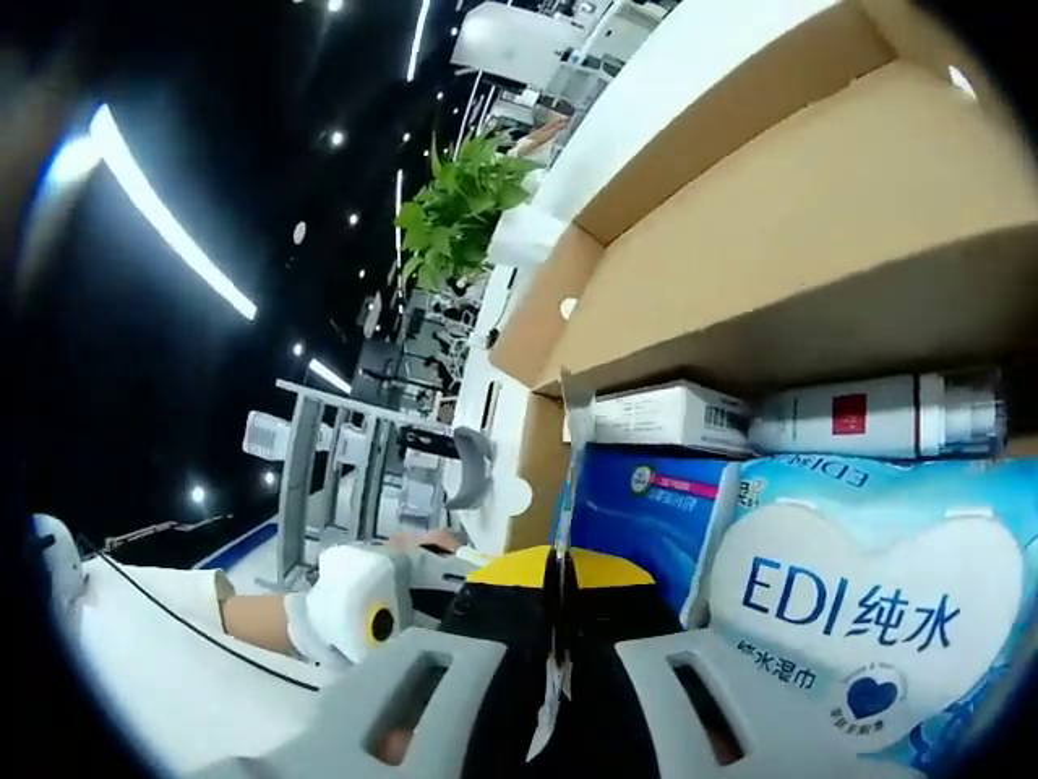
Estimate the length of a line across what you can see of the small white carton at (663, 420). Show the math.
Physical size: about 2.7 cm
Edge pixels: (661, 446), (666, 384)
Size in pixels = sqrt((666 - 661)^2 + (446 - 384)^2) = 62 px
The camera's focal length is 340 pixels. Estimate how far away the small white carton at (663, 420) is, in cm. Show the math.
Distance = focal length * physical size / size in pixels = 340 * 2.7 / 62 = 14.8 cm
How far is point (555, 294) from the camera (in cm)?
26.2
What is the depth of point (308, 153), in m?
1.908
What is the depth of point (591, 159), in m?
0.577
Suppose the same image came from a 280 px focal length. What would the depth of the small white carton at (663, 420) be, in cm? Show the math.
Distance = focal length * physical size / size in pixels = 280 * 2.7 / 62 = 12.2 cm
